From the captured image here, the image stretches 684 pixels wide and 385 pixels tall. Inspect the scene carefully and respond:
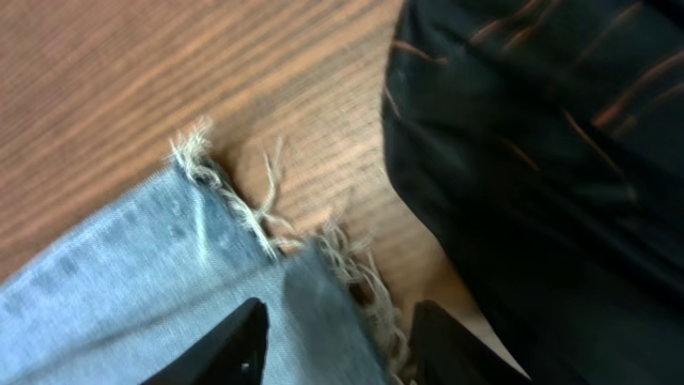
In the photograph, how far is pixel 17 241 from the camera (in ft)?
0.510

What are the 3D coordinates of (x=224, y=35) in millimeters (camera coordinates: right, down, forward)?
(-39, -53, 117)

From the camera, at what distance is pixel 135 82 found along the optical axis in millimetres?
129

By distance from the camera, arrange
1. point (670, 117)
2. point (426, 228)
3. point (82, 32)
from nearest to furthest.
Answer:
point (670, 117), point (426, 228), point (82, 32)

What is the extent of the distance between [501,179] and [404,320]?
0.054 metres

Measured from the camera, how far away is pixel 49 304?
14.6cm

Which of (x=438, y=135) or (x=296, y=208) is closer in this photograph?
(x=438, y=135)

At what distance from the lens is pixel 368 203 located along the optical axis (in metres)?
0.110

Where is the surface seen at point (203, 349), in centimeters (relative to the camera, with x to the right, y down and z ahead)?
(-2.5, 3.0, 6.4)

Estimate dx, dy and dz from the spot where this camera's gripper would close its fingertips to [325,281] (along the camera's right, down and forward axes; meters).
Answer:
(-0.004, -0.005, 0.019)

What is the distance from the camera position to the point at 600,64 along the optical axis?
72 millimetres

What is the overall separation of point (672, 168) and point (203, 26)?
136mm

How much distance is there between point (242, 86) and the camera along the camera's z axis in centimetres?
11.8

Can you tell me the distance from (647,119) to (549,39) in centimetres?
2.6

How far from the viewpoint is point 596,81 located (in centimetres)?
7.3

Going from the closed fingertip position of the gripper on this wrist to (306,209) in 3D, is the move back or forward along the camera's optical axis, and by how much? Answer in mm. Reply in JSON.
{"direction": "forward", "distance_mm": 21}

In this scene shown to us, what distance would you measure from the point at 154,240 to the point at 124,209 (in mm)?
16

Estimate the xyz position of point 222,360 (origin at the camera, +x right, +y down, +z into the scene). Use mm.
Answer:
(-21, 31, 63)

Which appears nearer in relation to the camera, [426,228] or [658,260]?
[658,260]

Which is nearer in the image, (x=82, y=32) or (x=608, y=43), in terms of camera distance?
(x=608, y=43)

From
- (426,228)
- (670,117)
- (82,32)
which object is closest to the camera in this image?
(670,117)

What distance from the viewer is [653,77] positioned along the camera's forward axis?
6.7 centimetres

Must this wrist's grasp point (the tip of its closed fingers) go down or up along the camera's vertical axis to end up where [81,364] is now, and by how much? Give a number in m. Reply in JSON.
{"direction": "down", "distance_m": 0.039}

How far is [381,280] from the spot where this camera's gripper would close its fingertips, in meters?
0.023

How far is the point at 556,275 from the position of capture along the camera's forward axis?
0.278ft

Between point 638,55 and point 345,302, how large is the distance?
96mm

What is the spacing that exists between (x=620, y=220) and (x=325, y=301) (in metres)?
0.084
